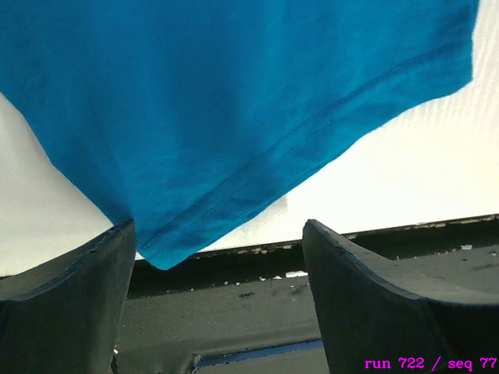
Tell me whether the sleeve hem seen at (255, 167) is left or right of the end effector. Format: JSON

{"answer": "right"}

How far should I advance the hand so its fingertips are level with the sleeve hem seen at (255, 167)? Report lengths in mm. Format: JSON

{"answer_mm": 22}

